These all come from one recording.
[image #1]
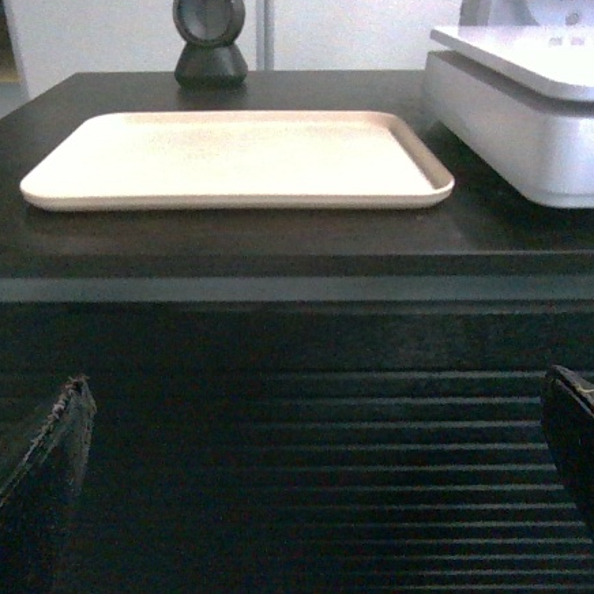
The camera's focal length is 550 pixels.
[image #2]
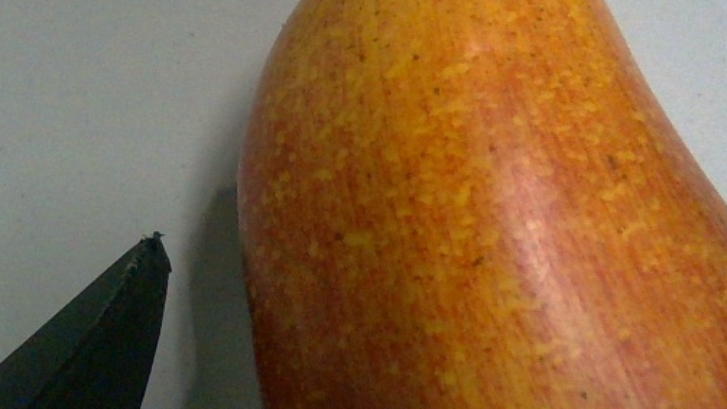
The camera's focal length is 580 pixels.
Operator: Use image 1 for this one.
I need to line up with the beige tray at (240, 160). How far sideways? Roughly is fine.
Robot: left: 28 mm
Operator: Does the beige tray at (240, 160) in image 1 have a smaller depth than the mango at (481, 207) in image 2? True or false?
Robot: false
